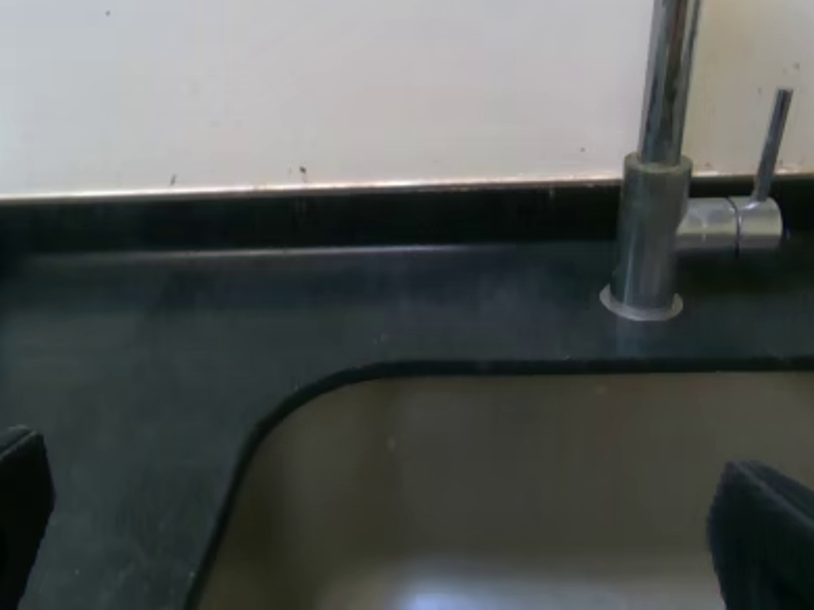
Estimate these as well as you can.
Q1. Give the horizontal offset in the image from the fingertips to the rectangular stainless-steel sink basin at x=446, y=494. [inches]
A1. Right: 1.2in.

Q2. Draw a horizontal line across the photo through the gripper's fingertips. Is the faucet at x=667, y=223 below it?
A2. No.

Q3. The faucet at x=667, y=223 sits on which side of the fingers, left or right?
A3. Right.

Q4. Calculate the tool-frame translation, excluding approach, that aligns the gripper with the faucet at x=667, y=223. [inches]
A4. Right: 6.2in, down: 4.0in.

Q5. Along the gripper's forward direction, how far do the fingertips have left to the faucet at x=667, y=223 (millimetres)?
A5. Roughly 277mm.

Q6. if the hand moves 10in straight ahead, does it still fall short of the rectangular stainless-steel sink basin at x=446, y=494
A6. No.

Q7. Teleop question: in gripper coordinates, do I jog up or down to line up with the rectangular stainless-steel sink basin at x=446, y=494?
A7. Down.

